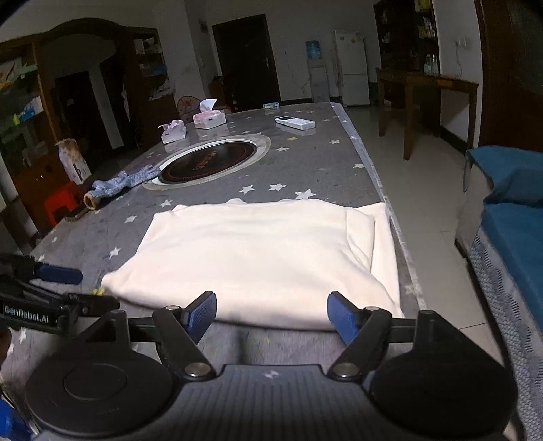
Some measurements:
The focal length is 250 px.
depth to point 137,267 ... 23cm
farther of point 356,124 and point 186,81 ... point 186,81
distance from camera to point 433,161 ... 186cm
lens-to-point 346,135 distance ... 54cm
range to point 239,184 ... 41cm
distance camera to point 343,72 ... 357cm
